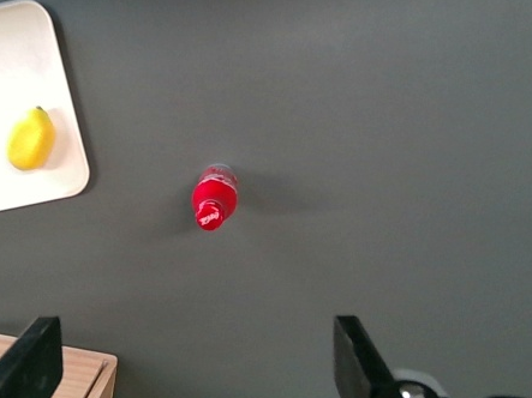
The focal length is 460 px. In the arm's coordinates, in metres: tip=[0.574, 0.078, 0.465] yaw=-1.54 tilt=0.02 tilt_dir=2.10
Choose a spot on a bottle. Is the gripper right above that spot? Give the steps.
Bottle: pixel (214, 196)
Spot straight below the gripper: (223, 157)
Offset right in the image: about -0.007 m
Offset up in the image: about -0.022 m
Image right, in the arm's axes = (cos(yaw), sin(yaw)) = (cos(-1.54), sin(-1.54)) = (0.031, -1.000)
Image up, in the arm's axes = (-sin(yaw), cos(yaw)) = (1.000, 0.031)
Move = offset right * image right + offset up * image up = -0.007 * (0.031, -1.000) + (-0.022) * (1.000, 0.031) = (-0.022, 0.006) m
Goal = tip + move = (0.574, 0.078) + (-0.022, 0.006) = (0.552, 0.084) m
Distance to move = sqrt((-0.022)^2 + 0.006^2) = 0.023 m
Lined up (within 0.02 m)? 0.023 >= 0.02, so no
